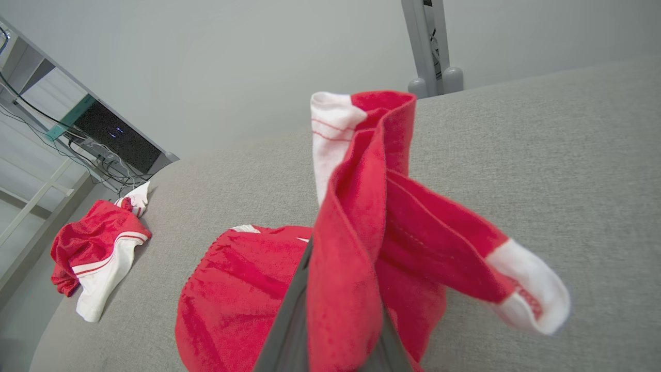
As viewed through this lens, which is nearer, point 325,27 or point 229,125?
point 325,27

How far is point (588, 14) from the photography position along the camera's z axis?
0.380 meters

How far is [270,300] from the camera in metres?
0.165

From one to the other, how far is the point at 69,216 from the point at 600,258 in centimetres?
263.7

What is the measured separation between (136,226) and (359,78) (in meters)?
0.517

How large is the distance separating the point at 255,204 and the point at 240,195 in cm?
4.0

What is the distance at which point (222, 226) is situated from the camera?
0.310 meters

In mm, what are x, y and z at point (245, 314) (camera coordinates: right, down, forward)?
(-55, 70, 164)

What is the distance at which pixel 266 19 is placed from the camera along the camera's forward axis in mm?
508

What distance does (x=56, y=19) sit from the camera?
59.7 cm

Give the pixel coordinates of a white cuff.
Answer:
[526,294]

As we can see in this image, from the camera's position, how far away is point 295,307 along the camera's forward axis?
0.208ft

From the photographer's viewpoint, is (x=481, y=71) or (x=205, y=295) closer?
(x=205, y=295)

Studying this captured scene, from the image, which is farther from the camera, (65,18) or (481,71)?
(65,18)

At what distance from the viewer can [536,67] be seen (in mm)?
470

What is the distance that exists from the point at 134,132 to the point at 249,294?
1.829m

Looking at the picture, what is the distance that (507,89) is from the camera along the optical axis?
26.1cm

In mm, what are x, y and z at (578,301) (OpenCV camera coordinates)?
(135, 52, 132)
